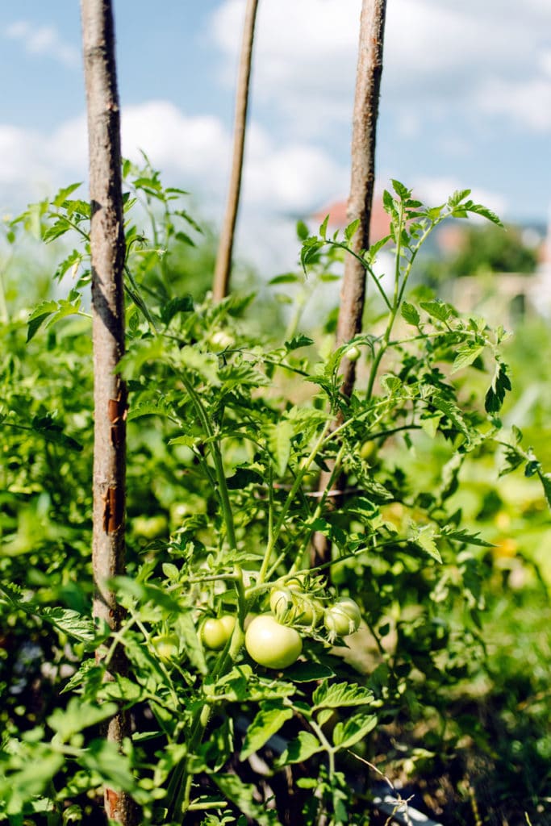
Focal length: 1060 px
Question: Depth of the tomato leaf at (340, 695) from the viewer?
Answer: Approx. 111.7cm

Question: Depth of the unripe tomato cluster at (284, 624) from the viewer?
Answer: Approx. 114.8cm

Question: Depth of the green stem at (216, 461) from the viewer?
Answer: Approx. 112.4cm

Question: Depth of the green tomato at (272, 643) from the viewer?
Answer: Approx. 111.5cm

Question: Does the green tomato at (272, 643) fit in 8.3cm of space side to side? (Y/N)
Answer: Y

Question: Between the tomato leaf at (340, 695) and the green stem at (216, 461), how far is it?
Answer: Approx. 27.9cm

